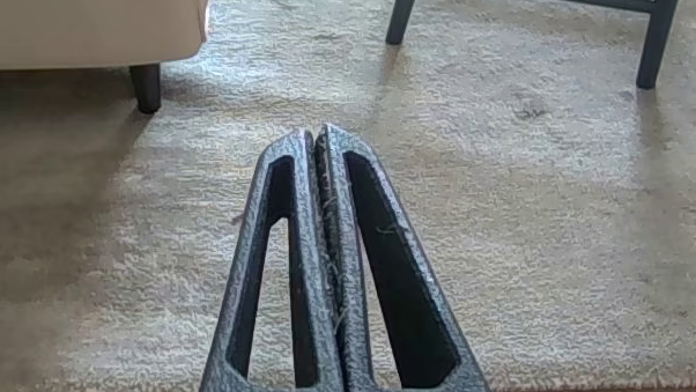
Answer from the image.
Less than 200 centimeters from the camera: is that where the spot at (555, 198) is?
Yes
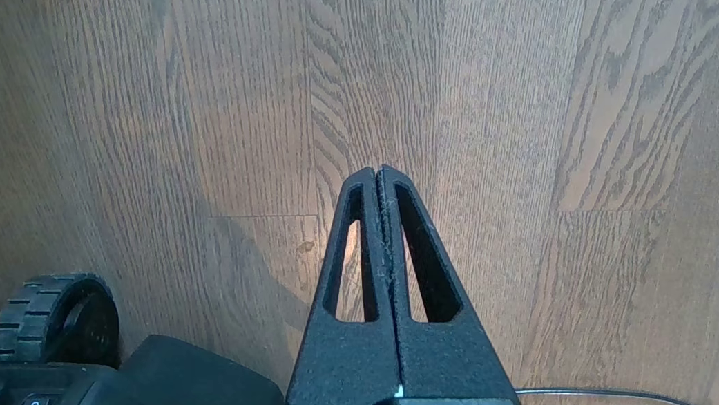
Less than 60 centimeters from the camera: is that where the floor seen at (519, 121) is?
Yes
